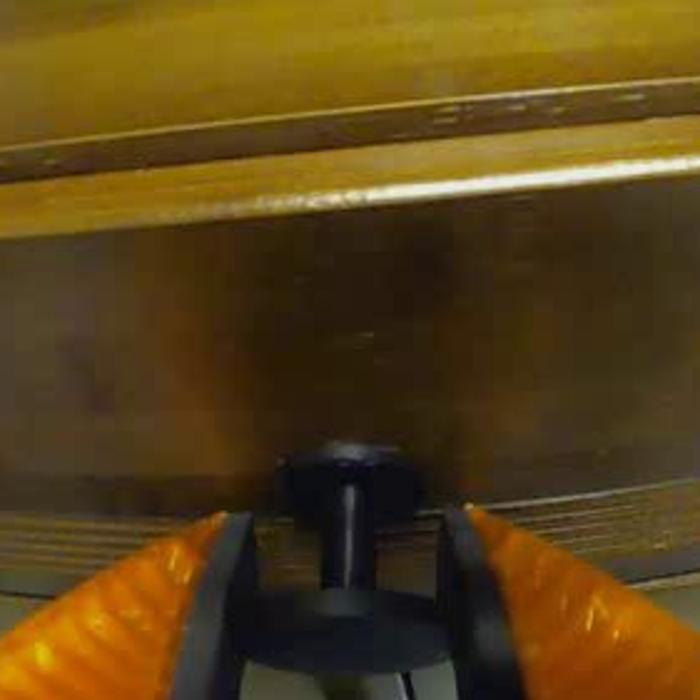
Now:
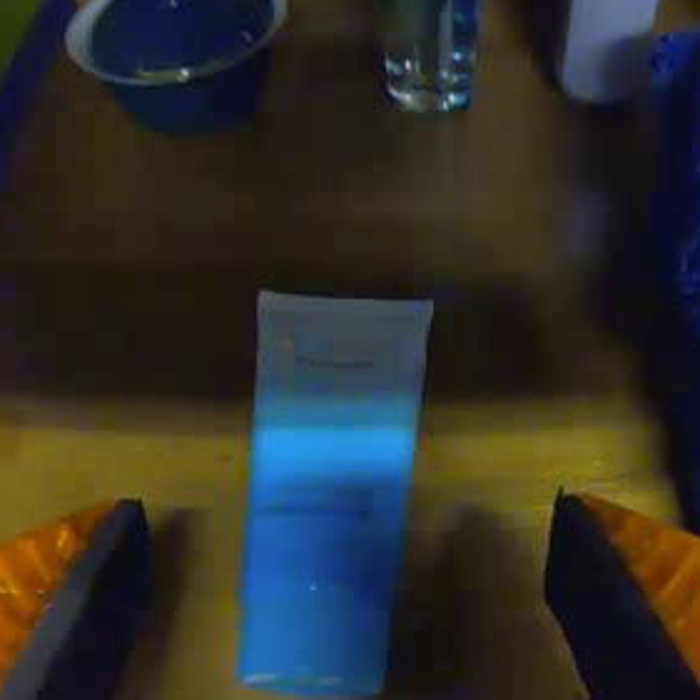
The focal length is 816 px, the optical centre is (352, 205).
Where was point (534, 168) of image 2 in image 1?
out of view
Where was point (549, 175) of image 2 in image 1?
out of view
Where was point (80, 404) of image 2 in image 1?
out of view
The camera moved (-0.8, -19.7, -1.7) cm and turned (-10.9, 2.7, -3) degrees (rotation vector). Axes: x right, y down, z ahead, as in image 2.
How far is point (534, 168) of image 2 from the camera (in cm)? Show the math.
Same point in image 1: out of view, so can't triangulate
Depth ≈ 28.4 cm
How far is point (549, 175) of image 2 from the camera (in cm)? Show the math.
Same point in image 1: out of view, so can't triangulate
Depth ≈ 28.1 cm
